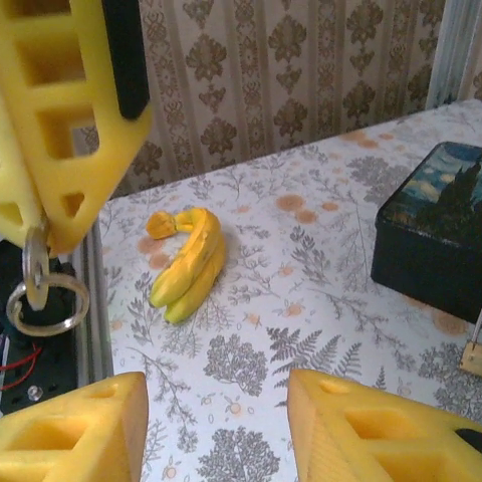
In the image, should the banana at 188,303 move up or down to reach the Starry Night tin box at 454,225?
1: down
2: up
Answer: 2
From the Starry Night tin box at 454,225, is the gripper toward the right or left edge of the image?
1: left
2: right
Answer: 1
As the picture shows it, must the banana be moved right or left so that it lines up with the unmoving gripper?
1: left
2: right
Answer: 2
In the direction the gripper is pointing, would moving 0.1 metres leave the fingertips short of the Starry Night tin box at 454,225?
1: Yes
2: No
Answer: 1
